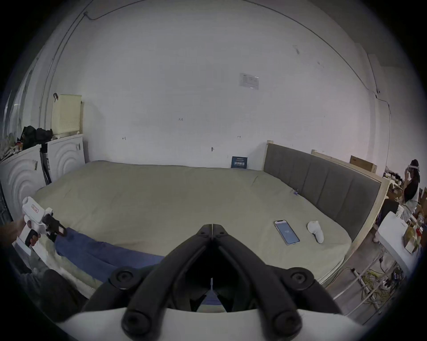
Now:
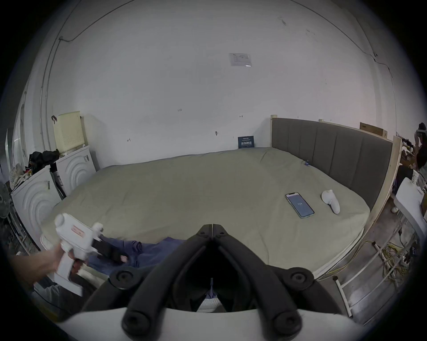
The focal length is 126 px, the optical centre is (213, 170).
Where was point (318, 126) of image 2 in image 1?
[311, 159]
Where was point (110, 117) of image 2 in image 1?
[110, 110]
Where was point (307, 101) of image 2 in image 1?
[304, 131]
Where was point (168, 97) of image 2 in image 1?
[172, 104]
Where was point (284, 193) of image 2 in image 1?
[272, 219]
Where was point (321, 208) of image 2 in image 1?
[306, 237]
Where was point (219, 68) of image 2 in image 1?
[228, 86]
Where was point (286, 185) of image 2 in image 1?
[275, 211]
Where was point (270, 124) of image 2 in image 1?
[265, 148]
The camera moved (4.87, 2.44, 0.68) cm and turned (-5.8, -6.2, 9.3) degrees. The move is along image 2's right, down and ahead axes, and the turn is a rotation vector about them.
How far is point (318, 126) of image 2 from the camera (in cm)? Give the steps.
Same point in image 1: (311, 159)
Lens distortion: too large to triangulate
Depth by eye ~ 55.4 cm
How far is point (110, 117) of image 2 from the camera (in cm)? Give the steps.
Same point in image 1: (110, 110)
Lens distortion: too large to triangulate
Depth by eye ~ 105.5 cm
